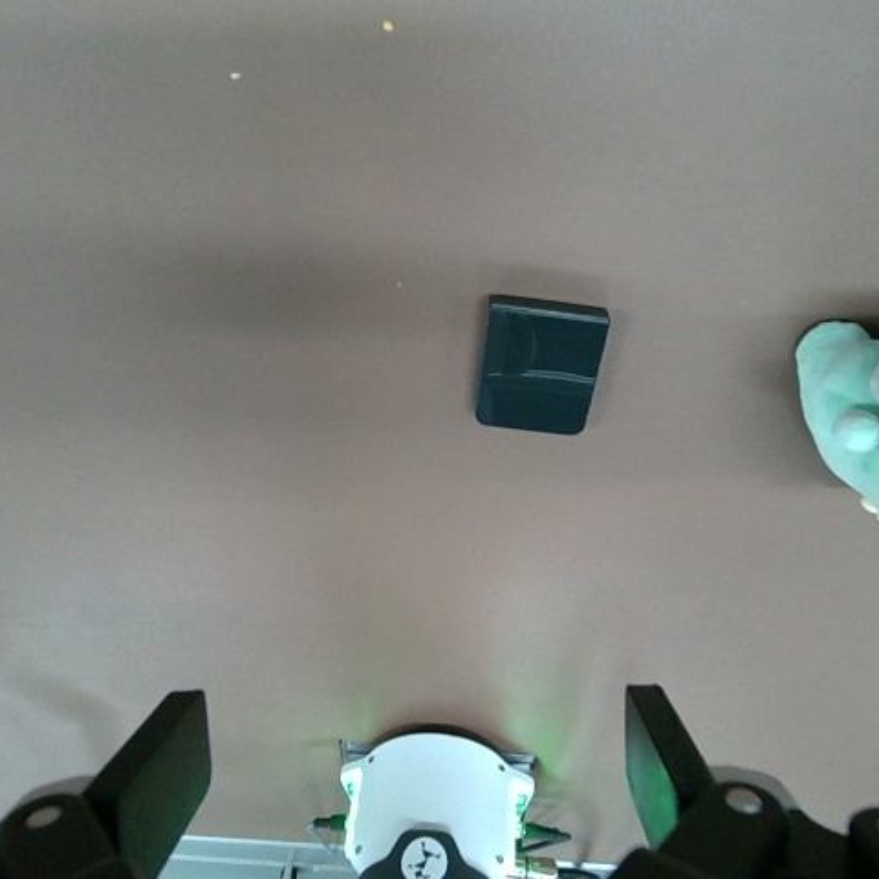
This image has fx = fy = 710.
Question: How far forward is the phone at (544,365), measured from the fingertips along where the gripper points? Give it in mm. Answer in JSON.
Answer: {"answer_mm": 279}

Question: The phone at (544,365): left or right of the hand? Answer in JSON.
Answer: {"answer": "right"}

